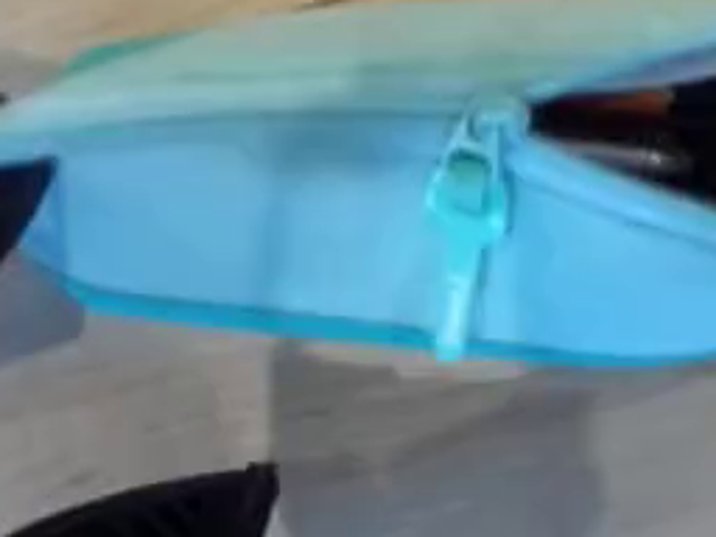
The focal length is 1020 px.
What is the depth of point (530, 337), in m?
0.28
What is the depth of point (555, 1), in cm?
23.4
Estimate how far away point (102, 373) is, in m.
0.32
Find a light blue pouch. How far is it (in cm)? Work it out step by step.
Position in the image: (317, 188)
Endpoints: (432, 6), (432, 348)
Apparent size = 348 - 6 = 342 px
Actual size: about 8.3 cm
Depth = focal length * actual size / apparent size = 1020 * 8.3 / 342 = 24.8 cm
